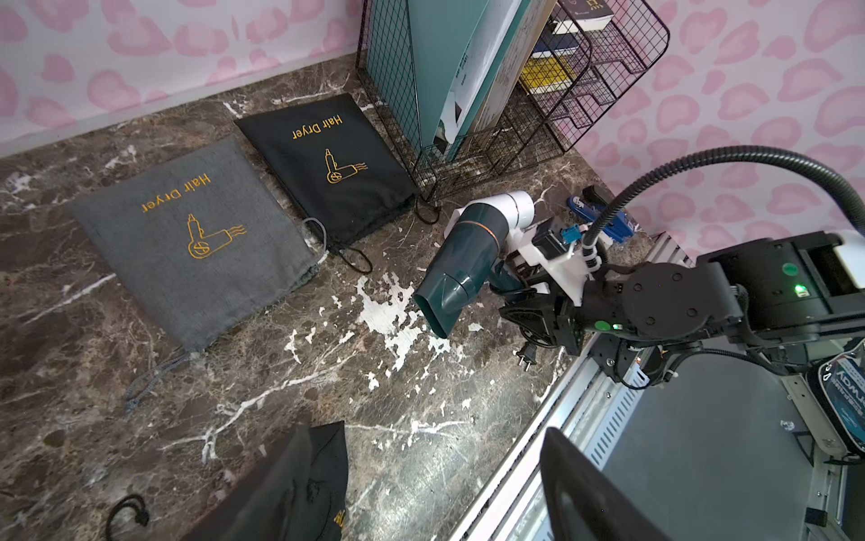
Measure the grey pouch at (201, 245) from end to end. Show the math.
Physical size ≈ 24.1 cm
Opposite edges: (149, 170), (250, 314)
Size in pixels = √((250 − 149)² + (314 − 170)²) = 176 px
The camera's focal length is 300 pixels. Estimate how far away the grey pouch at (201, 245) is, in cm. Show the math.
Distance = focal length × physical size / size in pixels = 300 × 24.1 / 176 = 41.1 cm
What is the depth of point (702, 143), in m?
0.614
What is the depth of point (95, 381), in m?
0.335
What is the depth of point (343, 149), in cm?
52.1
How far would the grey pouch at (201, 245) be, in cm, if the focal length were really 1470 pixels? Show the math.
Distance = focal length × physical size / size in pixels = 1470 × 24.1 / 176 = 201.3 cm
